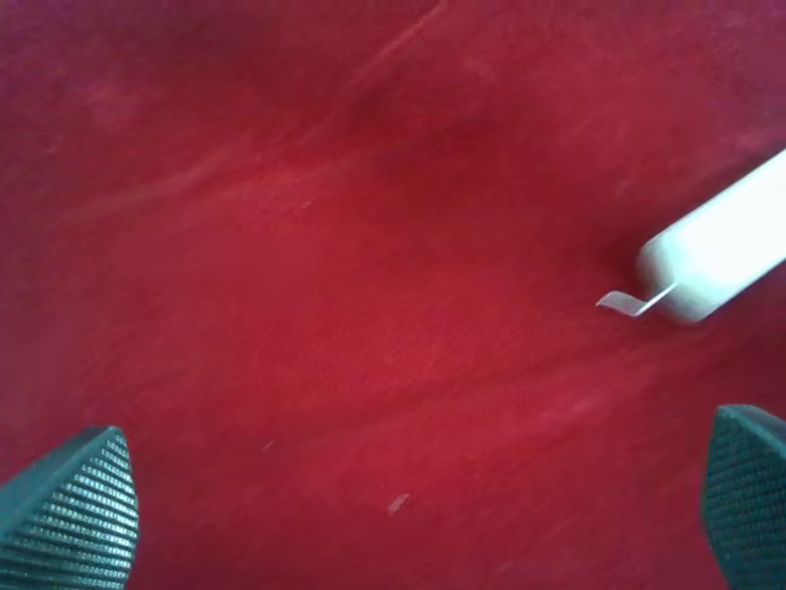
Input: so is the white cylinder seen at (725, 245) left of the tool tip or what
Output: no
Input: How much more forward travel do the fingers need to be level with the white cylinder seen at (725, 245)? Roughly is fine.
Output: 0.28 m
